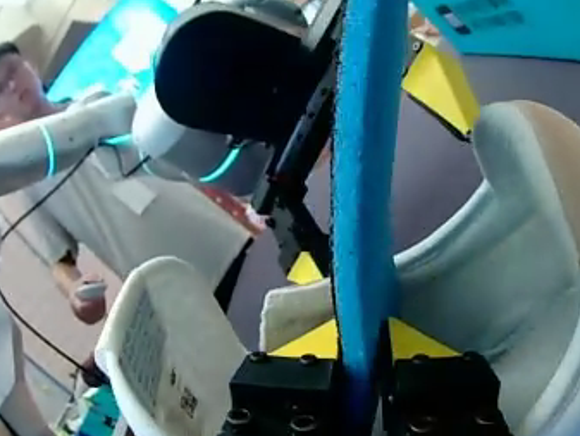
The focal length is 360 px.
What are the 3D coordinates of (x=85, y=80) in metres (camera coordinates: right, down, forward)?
(-0.922, -0.553, 1.316)

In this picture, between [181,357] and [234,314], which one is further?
[234,314]

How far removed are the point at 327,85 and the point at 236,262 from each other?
81.0 cm

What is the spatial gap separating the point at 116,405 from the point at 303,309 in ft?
6.25

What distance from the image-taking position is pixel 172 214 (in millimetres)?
905

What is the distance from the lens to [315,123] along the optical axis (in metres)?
0.20

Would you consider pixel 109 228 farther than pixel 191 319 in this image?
Yes

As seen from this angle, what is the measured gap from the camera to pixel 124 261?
853mm

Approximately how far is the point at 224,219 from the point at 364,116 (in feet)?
3.15

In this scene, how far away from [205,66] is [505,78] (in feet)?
1.09

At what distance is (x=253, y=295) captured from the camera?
2.060ft

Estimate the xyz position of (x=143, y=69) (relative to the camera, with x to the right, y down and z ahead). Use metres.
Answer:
(-0.642, -0.592, 1.351)

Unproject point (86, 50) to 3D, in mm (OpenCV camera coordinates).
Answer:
(-930, -678, 1286)

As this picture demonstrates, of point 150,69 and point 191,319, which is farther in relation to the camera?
point 150,69

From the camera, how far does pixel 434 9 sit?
1.387 ft

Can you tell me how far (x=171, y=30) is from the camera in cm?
15.9

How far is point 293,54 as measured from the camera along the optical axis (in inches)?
7.29

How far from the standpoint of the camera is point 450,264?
0.12 metres

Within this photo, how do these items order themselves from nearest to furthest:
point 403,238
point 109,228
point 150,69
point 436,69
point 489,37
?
1. point 436,69
2. point 403,238
3. point 489,37
4. point 109,228
5. point 150,69

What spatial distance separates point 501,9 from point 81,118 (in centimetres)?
68.2

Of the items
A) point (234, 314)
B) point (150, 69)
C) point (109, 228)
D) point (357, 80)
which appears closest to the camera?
point (357, 80)

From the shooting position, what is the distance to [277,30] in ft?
0.57

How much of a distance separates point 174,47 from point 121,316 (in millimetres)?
127
